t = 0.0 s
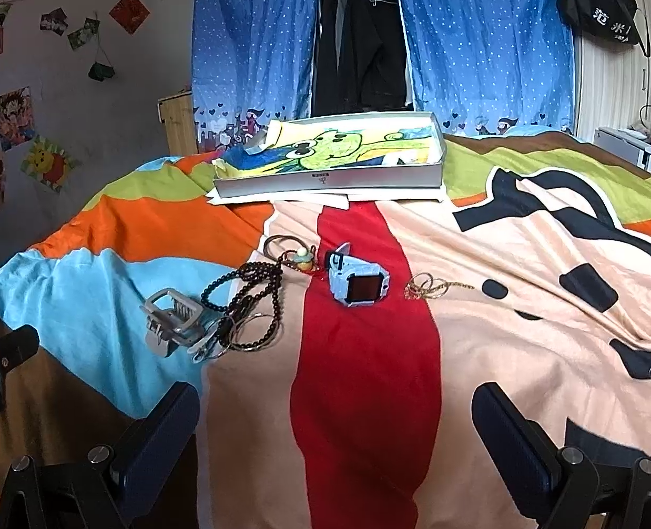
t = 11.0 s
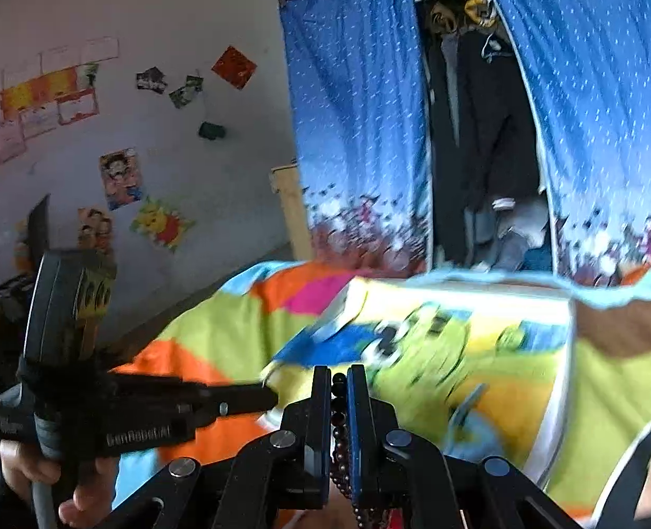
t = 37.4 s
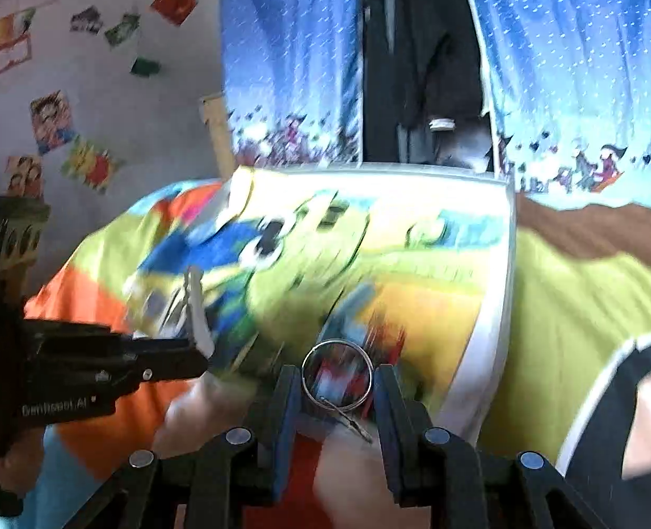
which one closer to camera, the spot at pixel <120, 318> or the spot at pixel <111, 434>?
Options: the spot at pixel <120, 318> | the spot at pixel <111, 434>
the spot at pixel <111, 434>
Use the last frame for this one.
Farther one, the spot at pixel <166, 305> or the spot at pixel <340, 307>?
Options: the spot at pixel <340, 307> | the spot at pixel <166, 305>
the spot at pixel <166, 305>
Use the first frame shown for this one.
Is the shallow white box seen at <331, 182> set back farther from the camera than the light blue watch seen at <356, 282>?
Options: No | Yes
Yes
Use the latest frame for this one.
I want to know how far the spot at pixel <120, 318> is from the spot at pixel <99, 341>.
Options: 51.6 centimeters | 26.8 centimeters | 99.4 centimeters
26.8 centimeters
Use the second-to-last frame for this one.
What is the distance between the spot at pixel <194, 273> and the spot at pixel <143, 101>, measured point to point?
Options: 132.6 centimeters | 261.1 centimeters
132.6 centimeters
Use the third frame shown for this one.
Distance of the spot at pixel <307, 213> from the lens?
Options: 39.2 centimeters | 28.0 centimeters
39.2 centimeters
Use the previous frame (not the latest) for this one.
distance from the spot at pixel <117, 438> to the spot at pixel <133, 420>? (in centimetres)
1.2 centimeters
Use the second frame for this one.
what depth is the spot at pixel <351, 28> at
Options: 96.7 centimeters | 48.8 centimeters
96.7 centimeters
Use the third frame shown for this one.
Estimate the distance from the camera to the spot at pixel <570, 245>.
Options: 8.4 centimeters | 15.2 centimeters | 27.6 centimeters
27.6 centimeters
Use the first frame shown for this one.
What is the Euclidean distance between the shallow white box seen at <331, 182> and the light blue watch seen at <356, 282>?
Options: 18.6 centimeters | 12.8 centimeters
18.6 centimeters
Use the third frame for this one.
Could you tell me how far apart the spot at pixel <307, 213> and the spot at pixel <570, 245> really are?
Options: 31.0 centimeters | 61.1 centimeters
31.0 centimeters
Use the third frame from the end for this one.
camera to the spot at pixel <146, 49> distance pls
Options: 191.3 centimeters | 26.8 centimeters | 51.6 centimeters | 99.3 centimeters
191.3 centimeters
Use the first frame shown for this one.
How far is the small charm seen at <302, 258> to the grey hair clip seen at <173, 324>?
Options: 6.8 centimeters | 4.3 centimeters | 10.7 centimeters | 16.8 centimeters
16.8 centimeters
